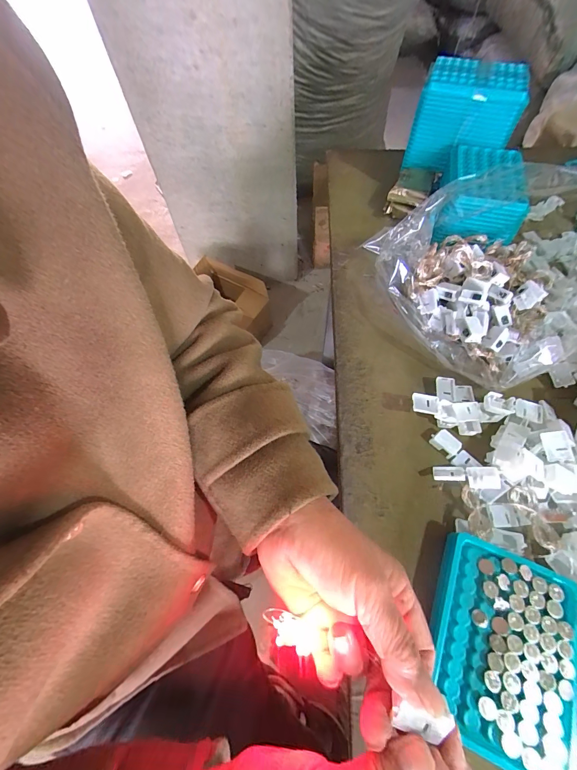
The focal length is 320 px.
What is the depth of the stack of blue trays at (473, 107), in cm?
44.4
